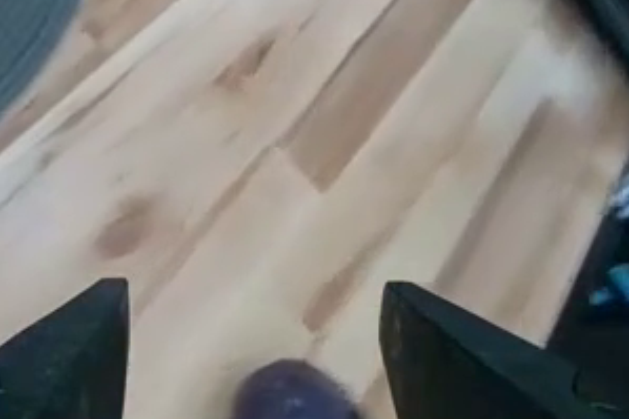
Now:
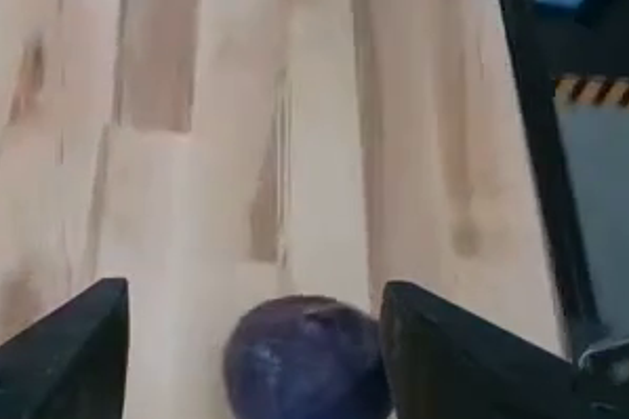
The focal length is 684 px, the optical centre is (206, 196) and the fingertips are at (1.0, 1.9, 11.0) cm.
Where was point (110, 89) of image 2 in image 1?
[294, 117]
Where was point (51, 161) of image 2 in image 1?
[221, 137]
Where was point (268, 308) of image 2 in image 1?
[290, 365]
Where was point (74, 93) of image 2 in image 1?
[269, 100]
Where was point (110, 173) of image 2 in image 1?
[253, 179]
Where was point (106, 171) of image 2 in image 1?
[251, 175]
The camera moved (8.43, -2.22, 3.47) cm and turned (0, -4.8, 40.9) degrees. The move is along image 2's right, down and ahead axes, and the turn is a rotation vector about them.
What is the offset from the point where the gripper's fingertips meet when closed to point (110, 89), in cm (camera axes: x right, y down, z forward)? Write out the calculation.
In image 1: (294, 117)
Lens distortion: small
Without the rotation = (294, 117) rotated by (0, 4.8, -40.9) degrees = (274, 58)
Disparity in x = 274 - 110 = 164 px
Pixels from centre = 274 - 206 = 68 px
Depth = (focal length * move right - pixels from centre * move ahead) / disparity = (684 * 8.43 - 68 * 3.47) / 164 = (5766.12 - 235.96) / 164 = 5530.16 / 164 = 33.7 cm
Right of the camera = (x - centre x) * depth / focal length = (110 - 206) * 33.7 / 684 = -4.7 cm
Down from the camera = (y - centre y) * depth / focal length = (89 - 196) * 33.7 / 684 = -5.3 cm
From the fingertips = (right, down, depth) - fingertips = (-4.7, -5.3, 33.7) - (1.0, 1.9, 11.0) = (-5.7, -7.2, 22.7) cm
If I closed now, would that point be between the fingertips? no
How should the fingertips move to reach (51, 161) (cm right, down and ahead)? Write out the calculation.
In image 1: (221, 137)
Lens distortion: small
Without the rotation = (221, 137) rotated by (0, 4.8, -40.9) degrees = (231, 122)
Disparity in x = 231 - 51 = 180 px
Pixels from centre = 231 - 206 = 25 px
Depth = (focal length * move right - pixels from centre * move ahead) / disparity = (684 * 8.43 - 25 * 3.47) / 180 = (5766.12 - 86.75) / 180 = 5679.37 / 180 = 31.6 cm
Right of the camera = (x - centre x) * depth / focal length = (51 - 206) * 31.6 / 684 = -7.2 cm
Down from the camera = (y - centre y) * depth / focal length = (161 - 196) * 31.6 / 684 = -1.6 cm
From the fingertips = (right, down, depth) - fingertips = (-7.2, -1.6, 31.6) - (1.0, 1.9, 11.0) = (-8.2, -3.5, 20.6) cm
If I closed now, would that point be between the fingertips? no
